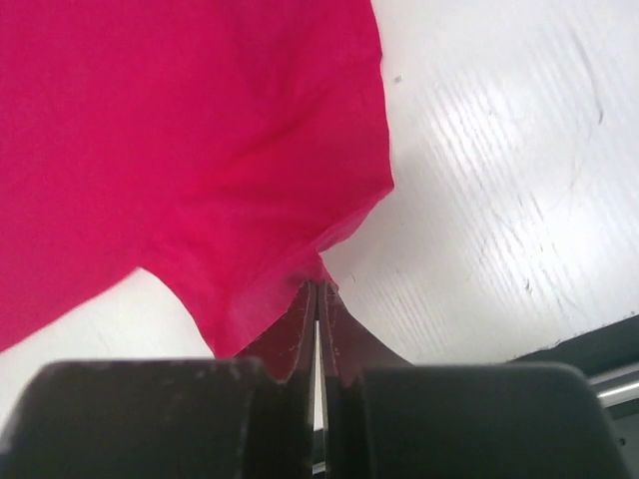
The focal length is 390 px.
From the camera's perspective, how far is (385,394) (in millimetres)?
32

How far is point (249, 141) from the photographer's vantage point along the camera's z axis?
0.25 m

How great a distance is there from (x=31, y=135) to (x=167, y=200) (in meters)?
0.11

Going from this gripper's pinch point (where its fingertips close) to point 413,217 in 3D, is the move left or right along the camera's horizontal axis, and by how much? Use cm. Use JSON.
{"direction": "right", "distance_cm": 5.7}

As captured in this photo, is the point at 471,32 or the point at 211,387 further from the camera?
the point at 471,32

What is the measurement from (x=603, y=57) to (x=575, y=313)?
0.14 m

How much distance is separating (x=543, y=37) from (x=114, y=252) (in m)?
0.30

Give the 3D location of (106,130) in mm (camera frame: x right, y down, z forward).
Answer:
(-146, -78, 263)

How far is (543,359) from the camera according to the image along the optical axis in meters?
0.24

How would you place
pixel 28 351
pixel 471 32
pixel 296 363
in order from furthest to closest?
pixel 28 351
pixel 471 32
pixel 296 363

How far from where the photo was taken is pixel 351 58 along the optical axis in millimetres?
218

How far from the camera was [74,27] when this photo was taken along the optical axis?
24.7 cm

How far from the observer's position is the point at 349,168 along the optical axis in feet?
0.76

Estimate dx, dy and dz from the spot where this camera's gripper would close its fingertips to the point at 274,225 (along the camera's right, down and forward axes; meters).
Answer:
(-0.029, -0.030, 0.101)

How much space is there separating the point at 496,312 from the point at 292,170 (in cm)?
15.3

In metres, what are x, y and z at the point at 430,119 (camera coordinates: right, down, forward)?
(0.062, -0.071, 0.220)

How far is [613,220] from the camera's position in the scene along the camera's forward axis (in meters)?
0.21

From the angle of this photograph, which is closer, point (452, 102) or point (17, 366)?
point (452, 102)

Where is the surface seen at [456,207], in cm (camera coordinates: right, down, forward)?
(8.0, -2.2, 22.8)

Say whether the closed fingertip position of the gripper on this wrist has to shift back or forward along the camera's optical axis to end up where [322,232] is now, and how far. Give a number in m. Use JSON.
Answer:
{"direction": "forward", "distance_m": 0.092}

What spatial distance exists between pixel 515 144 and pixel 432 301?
0.10m

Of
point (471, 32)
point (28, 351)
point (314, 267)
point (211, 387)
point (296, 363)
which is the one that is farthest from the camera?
point (28, 351)

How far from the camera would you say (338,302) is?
11.6 centimetres

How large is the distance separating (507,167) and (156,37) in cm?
22.3

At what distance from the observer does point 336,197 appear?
0.24 meters

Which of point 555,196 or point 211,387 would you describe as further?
point 555,196

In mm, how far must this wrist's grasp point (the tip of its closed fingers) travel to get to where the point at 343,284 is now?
105
